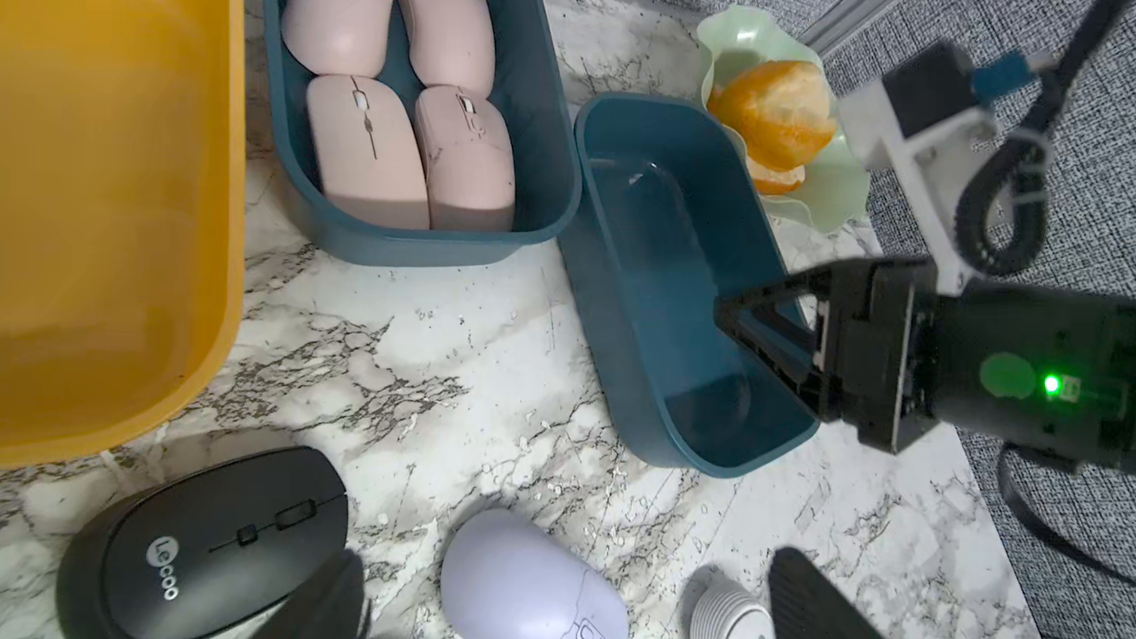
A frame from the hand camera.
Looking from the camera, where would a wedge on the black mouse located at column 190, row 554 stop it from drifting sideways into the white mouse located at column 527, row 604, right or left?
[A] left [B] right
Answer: [B] right
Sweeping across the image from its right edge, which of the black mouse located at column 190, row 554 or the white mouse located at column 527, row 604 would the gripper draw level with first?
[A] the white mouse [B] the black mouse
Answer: [A] the white mouse
